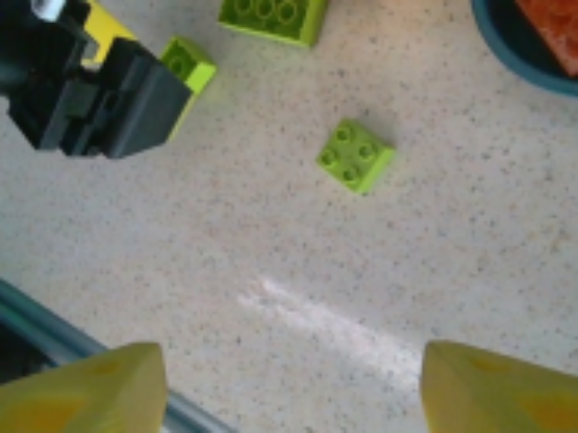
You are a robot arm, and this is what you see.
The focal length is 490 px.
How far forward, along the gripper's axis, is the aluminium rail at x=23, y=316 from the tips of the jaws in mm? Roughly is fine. Approx. 282 mm.
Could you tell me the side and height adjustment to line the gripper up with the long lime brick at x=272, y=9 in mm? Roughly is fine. Left 10 mm, then up 39 mm.
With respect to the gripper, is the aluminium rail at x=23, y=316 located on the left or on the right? Left.
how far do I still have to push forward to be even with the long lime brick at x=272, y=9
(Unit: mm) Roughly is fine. Approx. 241 mm.
